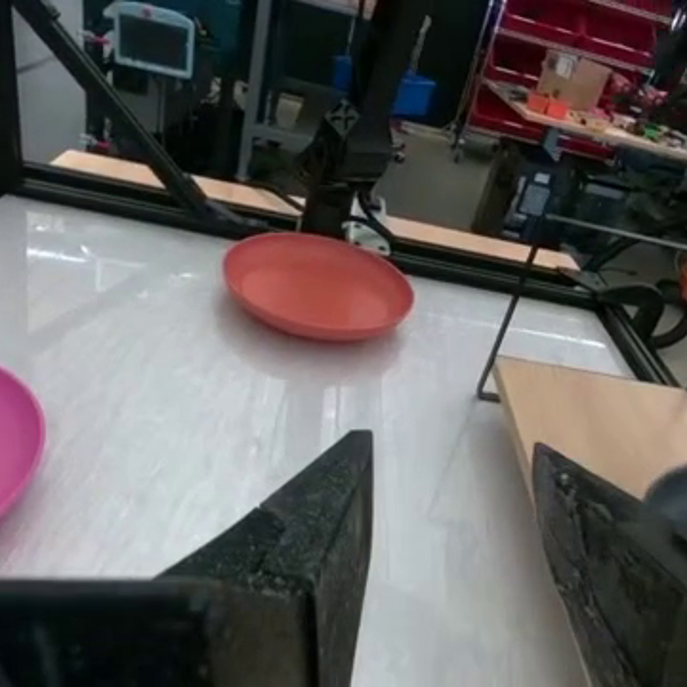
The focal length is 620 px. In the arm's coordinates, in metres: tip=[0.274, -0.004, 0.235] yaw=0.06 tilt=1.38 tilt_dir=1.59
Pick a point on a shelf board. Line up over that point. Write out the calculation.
Shelf board: at (609, 430)
Where the gripper would land: below the picture
Gap right in the picture: about 0.218 m
Gap up in the picture: about 0.299 m
Picture right, in the arm's axes = (cos(yaw), sin(yaw)) = (cos(0.06), sin(0.06)) = (0.998, 0.060)
Picture up, in the arm's axes = (-sin(yaw), cos(yaw)) = (-0.060, 0.998)
Move = gap right * picture right + gap up * picture up = 0.218 * (0.998, 0.060) + 0.299 * (-0.060, 0.998) = (0.200, 0.311) m
New position = tip + move = (0.274, -0.004) + (0.200, 0.311) = (0.474, 0.307) m
Length of the move = sqrt(0.200^2 + 0.311^2) = 0.370 m
Already lined up (within 0.02 m)? 0.370 >= 0.02, so no
